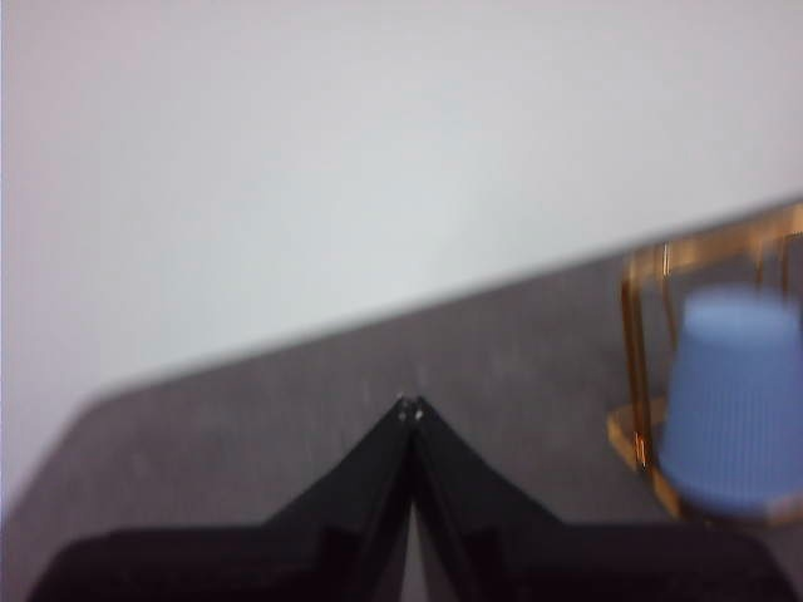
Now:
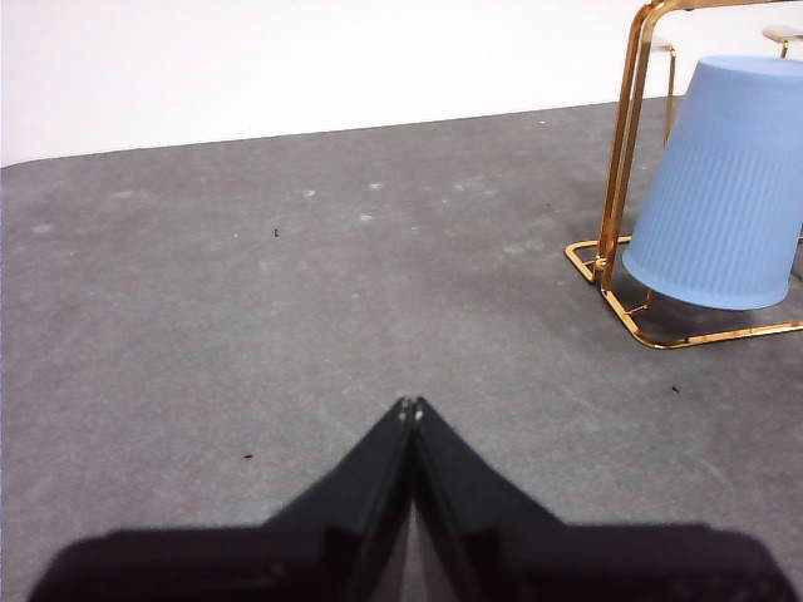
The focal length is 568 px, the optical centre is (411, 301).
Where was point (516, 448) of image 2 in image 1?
out of view
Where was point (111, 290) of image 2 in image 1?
hidden
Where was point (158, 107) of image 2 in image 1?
[225, 330]
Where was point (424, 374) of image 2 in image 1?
hidden
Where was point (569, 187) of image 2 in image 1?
[599, 354]
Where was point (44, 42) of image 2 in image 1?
[126, 299]
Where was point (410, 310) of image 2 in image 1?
hidden
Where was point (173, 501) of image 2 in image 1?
out of view
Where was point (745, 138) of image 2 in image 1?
[738, 379]
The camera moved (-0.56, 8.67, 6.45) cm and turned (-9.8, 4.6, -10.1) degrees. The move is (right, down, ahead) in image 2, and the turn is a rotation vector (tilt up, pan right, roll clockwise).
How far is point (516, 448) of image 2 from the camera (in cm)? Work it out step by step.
Same point in image 1: out of view, so can't triangulate
Depth by eye ≈ 26.8 cm
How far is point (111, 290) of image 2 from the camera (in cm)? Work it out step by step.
Same point in image 1: hidden, so can't triangulate
Depth by eye ≈ 40.3 cm
